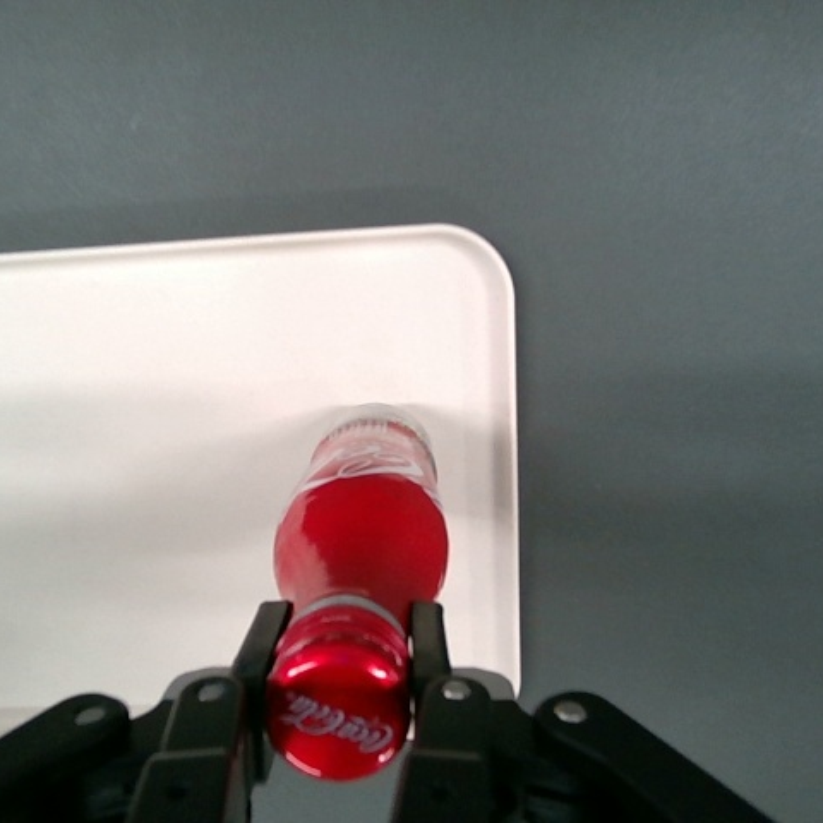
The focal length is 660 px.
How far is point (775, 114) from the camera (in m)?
0.290
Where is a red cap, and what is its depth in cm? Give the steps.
Position in the image: (338, 681)
Edges: (337, 599), (337, 779)
Apparent size = 779 - 599 = 180 px
Real size: about 3.3 cm
Distance = focal length * real size / apparent size = 660 * 3.3 / 180 = 12.1 cm
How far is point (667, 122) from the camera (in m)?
0.293
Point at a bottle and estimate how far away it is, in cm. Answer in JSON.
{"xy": [362, 532], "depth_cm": 17.6}
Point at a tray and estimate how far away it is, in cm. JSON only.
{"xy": [72, 436], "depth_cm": 33.0}
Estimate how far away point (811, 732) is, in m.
0.353
